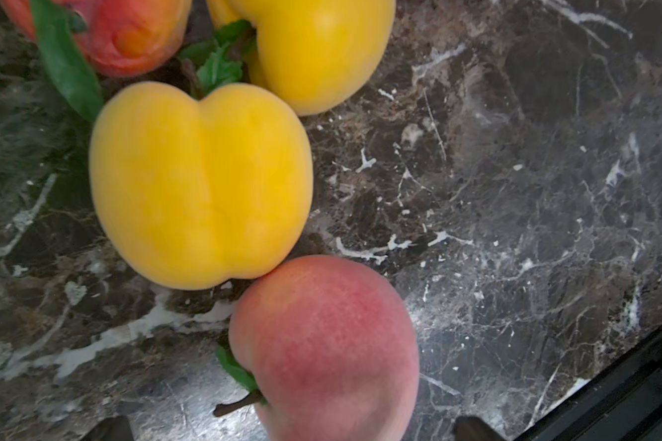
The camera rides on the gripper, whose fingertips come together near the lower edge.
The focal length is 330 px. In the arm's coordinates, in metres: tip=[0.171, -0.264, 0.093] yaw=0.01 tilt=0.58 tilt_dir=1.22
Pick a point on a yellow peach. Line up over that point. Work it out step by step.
Yellow peach: pixel (199, 183)
Where the gripper would land: (279, 408)
Gap right in the picture ~ -0.026 m
Gap up in the picture ~ 0.068 m
Picture right, in the arm's axes = (cos(yaw), sin(yaw)) = (cos(0.01), sin(0.01)) = (1.000, 0.010)
Picture up, in the arm's axes = (-sin(yaw), cos(yaw)) = (-0.010, 1.000)
Move = gap right * picture right + gap up * picture up = -0.026 * (1.000, 0.010) + 0.068 * (-0.010, 1.000) = (-0.027, 0.068) m
Goal = tip + move = (0.171, -0.264) + (-0.027, 0.068) = (0.144, -0.196) m
Length of the move = sqrt((-0.027)**2 + 0.068**2) = 0.073 m
Lined up before moving (within 0.02 m)? 0.073 >= 0.02, so no
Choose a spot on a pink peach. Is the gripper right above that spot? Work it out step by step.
Pink peach: pixel (325, 369)
Where the gripper would land: (279, 408)
Gap right in the picture ~ 0.014 m
Gap up in the picture ~ 0.013 m
Picture right, in the arm's axes = (cos(yaw), sin(yaw)) = (cos(0.01), sin(0.01)) = (1.000, 0.010)
Picture up, in the arm's axes = (-sin(yaw), cos(yaw)) = (-0.010, 1.000)
Move = gap right * picture right + gap up * picture up = 0.014 * (1.000, 0.010) + 0.013 * (-0.010, 1.000) = (0.014, 0.013) m
Goal = tip + move = (0.171, -0.264) + (0.014, 0.013) = (0.185, -0.251) m
Length of the move = sqrt(0.014**2 + 0.013**2) = 0.019 m
Lined up (within 0.02 m)? 0.019 < 0.02, so yes
